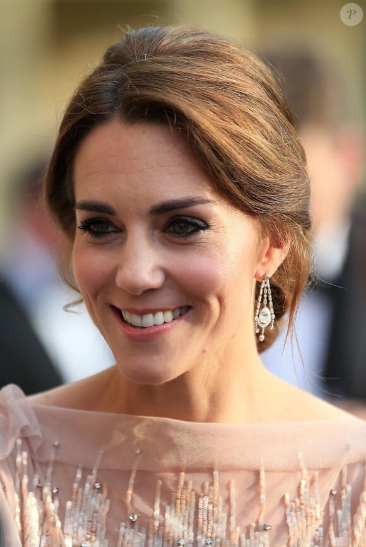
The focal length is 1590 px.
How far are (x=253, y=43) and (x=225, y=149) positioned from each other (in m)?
3.97

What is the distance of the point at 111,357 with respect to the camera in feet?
24.0

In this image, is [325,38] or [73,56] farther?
[73,56]

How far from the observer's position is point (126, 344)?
4.23 m

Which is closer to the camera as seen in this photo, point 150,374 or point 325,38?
point 150,374

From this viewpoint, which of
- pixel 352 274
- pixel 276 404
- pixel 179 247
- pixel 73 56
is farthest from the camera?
pixel 73 56

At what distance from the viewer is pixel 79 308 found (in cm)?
805

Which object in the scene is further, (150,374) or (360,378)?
(360,378)

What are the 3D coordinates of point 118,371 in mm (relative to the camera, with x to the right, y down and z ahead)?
(-201, 304, 4934)

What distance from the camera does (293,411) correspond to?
4.84 meters

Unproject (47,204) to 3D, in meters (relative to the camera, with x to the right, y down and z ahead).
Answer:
(-0.43, -0.22, 5.02)

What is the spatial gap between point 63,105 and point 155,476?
124 cm

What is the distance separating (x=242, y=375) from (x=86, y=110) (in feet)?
3.15

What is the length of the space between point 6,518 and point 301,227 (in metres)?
1.26

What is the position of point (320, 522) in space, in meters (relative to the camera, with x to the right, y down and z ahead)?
(0.38, 0.69, 4.40)

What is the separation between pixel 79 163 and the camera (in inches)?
174

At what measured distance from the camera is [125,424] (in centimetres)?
471

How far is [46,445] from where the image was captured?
470cm

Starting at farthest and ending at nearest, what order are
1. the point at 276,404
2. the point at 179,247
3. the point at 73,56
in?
the point at 73,56, the point at 276,404, the point at 179,247

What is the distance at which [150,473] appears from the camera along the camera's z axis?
458 centimetres

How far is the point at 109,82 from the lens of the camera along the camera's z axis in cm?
441

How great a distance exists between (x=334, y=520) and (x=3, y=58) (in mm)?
8174

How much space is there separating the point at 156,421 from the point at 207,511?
33 cm
